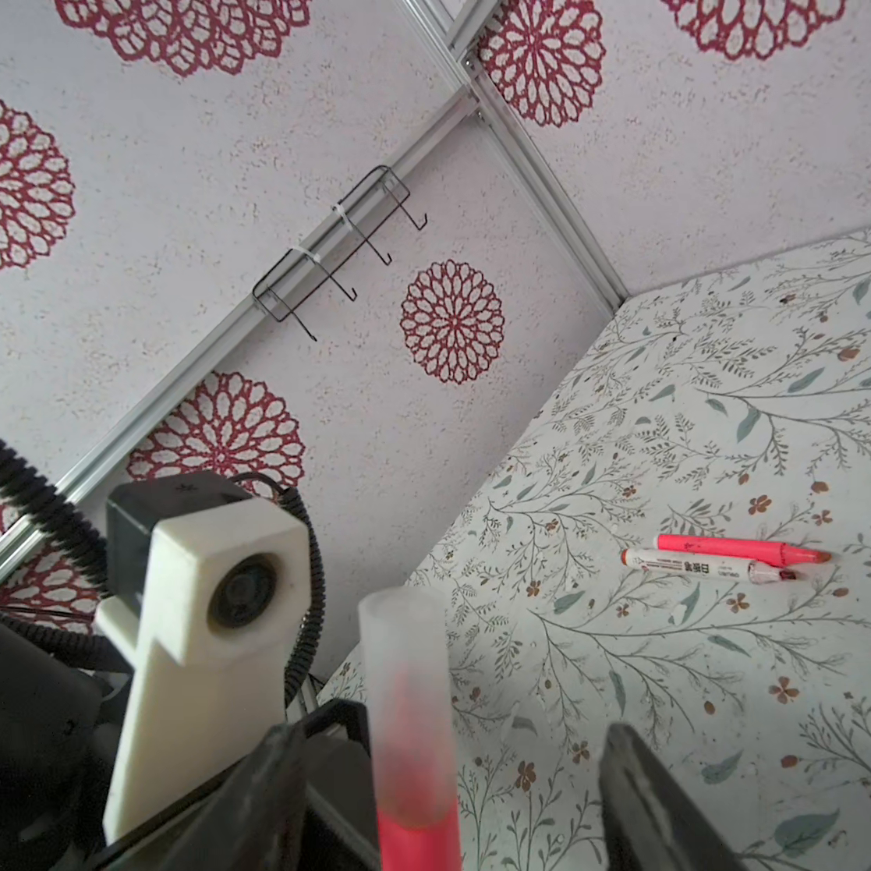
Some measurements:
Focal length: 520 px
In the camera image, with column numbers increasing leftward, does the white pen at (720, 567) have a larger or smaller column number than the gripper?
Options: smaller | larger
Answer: smaller
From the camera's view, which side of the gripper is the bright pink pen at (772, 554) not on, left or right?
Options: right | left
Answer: left
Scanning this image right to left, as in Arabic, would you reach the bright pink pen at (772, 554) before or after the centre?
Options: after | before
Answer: before
